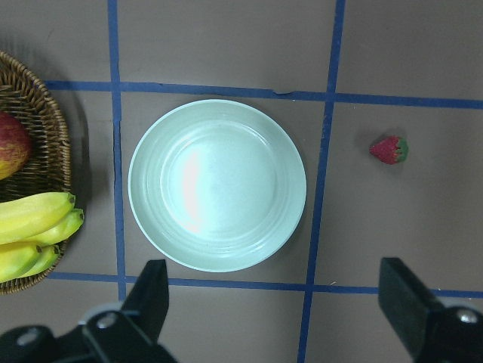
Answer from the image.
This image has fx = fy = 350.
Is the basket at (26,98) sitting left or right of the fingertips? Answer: My answer: left.
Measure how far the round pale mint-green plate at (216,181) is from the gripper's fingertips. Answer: Roughly 26 cm.
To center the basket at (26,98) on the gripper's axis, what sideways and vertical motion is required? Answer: Go 26 cm left and 8 cm up.
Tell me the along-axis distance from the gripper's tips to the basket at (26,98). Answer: Looks like 24 cm.
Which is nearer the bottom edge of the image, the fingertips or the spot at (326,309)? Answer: The spot at (326,309) is closer to the bottom edge than the fingertips.
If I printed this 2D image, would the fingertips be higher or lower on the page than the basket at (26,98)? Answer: The fingertips are lower in the 2D image.
